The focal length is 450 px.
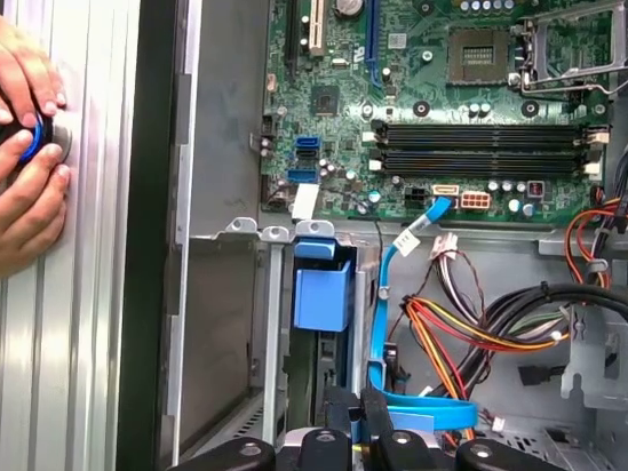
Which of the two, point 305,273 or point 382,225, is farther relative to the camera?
point 382,225

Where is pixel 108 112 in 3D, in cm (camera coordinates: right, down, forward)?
(-18.3, -10.9, 40.3)

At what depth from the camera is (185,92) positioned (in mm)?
201

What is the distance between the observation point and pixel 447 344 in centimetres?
32.1

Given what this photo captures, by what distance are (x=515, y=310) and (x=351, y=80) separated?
0.648ft

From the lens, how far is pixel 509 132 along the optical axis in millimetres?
306

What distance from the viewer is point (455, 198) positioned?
312mm

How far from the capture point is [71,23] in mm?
411

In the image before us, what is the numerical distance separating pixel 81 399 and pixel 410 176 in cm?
34.3

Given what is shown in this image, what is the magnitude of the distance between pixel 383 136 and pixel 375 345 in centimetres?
14.7

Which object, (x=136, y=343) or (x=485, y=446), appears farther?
(x=136, y=343)

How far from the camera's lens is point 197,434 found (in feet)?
0.83

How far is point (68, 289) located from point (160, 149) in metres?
0.28

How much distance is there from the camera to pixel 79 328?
0.40 metres

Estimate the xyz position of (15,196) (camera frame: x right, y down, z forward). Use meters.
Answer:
(-0.241, -0.032, 0.367)

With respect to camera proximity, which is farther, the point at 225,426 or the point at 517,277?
the point at 517,277

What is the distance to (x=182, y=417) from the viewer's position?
23.6 cm
